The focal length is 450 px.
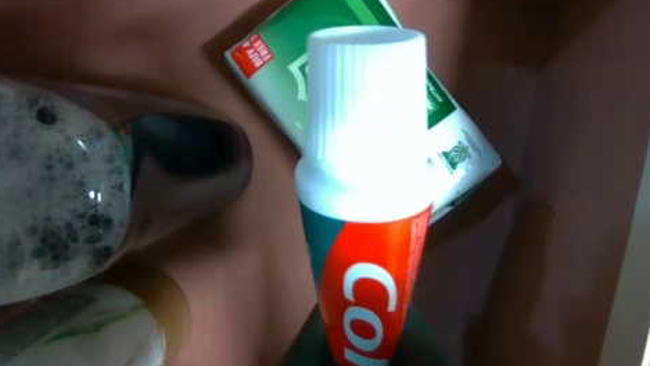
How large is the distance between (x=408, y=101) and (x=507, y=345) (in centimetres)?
13.6

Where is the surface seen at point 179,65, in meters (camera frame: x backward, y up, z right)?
(-0.179, 0.046, -0.057)

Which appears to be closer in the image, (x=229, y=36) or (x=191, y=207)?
(x=191, y=207)

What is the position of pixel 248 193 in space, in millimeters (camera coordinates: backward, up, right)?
(-181, -4, -30)

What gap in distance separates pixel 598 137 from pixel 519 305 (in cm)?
6.9

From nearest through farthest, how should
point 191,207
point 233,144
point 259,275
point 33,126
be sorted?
1. point 33,126
2. point 191,207
3. point 233,144
4. point 259,275

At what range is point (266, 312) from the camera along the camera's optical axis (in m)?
0.186

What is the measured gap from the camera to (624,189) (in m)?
0.097

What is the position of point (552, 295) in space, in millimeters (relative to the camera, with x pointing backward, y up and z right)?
(-129, -33, 66)

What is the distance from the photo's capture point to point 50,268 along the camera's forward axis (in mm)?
86

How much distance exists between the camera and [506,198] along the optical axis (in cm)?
17.2

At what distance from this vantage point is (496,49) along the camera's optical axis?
166 millimetres

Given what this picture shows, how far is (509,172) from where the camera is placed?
17.1cm

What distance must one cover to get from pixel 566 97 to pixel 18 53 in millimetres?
211

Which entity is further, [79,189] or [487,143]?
[487,143]

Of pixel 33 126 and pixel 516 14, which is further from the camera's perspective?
pixel 516 14

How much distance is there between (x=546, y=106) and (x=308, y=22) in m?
0.092

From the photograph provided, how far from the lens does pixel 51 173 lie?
0.083m

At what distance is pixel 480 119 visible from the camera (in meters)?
0.170

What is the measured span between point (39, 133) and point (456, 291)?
0.490ft

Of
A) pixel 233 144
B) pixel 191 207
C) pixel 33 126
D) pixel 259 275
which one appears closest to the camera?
pixel 33 126

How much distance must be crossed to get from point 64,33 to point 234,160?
93 mm

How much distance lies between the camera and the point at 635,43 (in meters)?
0.101
